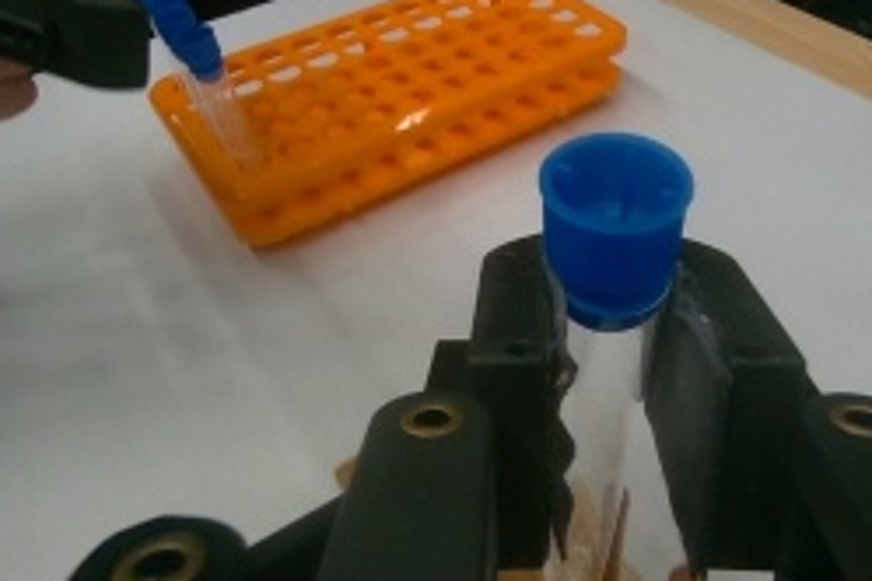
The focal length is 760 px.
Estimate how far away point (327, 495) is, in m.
0.283
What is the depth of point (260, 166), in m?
0.353
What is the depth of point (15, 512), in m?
0.283
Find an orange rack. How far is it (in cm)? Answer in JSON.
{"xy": [400, 89], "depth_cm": 39.7}
